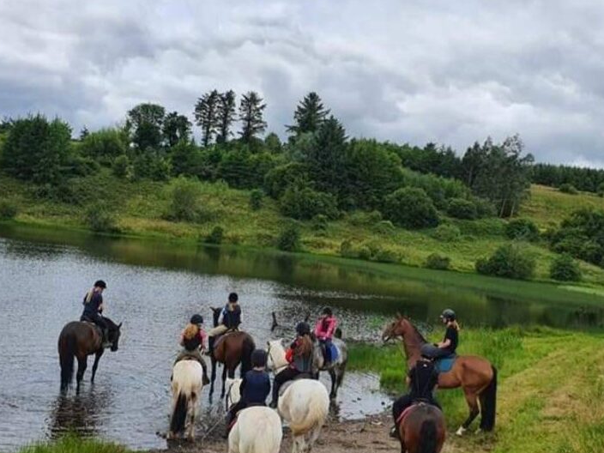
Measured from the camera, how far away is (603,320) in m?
56.6

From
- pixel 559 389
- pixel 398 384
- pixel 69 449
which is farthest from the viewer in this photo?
pixel 398 384

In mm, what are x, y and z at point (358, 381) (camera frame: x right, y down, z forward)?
(2087, 5738, 25887)

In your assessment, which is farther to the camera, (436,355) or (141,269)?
(141,269)

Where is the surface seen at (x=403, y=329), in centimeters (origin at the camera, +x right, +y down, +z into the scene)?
(288, 290, 1973)

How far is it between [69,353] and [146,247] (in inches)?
2266

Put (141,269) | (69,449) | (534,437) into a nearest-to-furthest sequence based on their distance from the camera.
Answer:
(69,449), (534,437), (141,269)

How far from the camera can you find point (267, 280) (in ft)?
183

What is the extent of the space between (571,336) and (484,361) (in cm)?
2212

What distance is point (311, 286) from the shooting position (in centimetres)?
5653

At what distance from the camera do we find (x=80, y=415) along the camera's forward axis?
17.8 metres

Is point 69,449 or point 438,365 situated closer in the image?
point 69,449

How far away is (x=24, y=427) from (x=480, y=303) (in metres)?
49.2

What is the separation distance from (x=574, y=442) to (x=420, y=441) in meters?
3.91

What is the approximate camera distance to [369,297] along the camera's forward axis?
53.3 m

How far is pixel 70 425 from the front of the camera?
16.9 meters

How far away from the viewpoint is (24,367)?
71.9 ft

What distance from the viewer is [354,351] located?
97.8ft

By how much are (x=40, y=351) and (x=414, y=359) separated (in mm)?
12978

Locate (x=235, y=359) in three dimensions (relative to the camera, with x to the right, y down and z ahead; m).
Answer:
(-1.96, 3.92, 20.82)

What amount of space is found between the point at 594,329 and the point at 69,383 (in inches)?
1611

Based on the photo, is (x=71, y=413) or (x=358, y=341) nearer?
(x=71, y=413)

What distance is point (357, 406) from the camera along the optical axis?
73.0ft
